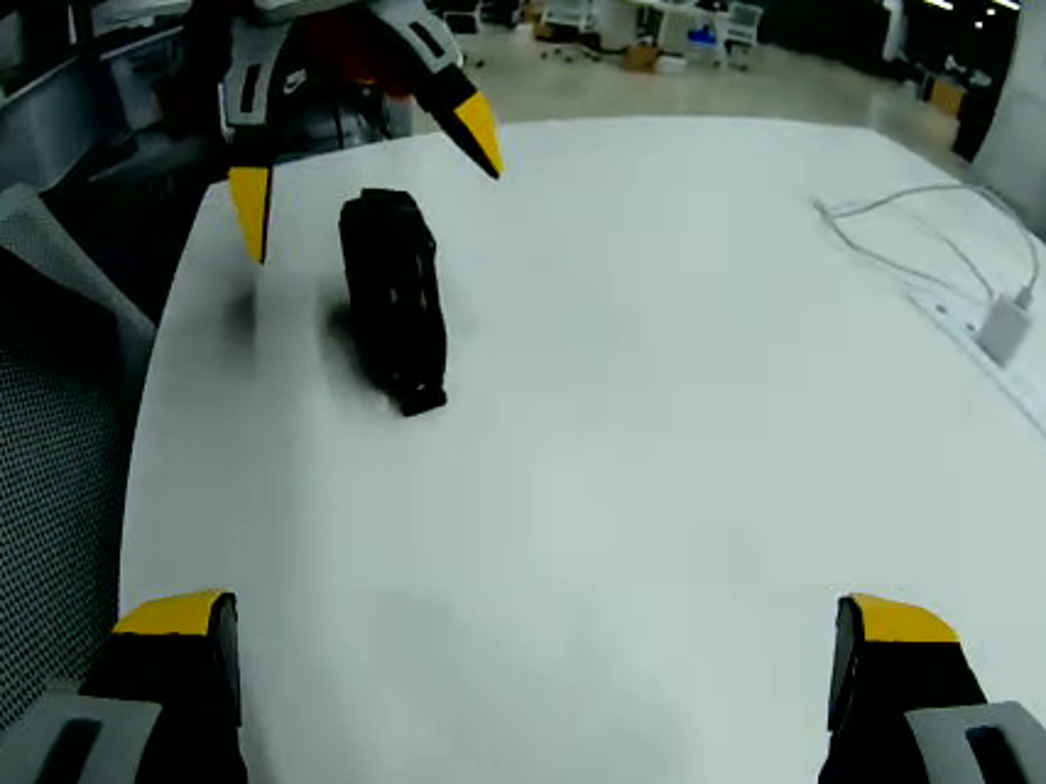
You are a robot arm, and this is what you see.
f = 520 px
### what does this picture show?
a white table in an office-like room with a dark object on it, seen from a robot's gripper while another yellow-tipped gripper reaches in from the top left.

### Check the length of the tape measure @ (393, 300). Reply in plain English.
I make the tape measure @ (393, 300) about 11.4 centimeters.

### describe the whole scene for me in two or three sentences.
a white tabletop fills most of the view, with a long black object lying on the left side and a white charger with a cable plugged in on the right. a gripper with yellow tips hangs over the black object, and two more yellow-tipped fingers poke in at the bottom corners. behind the table there's an office space with chairs, desks and some cardboard boxes on the floor.

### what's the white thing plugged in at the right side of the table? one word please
charger

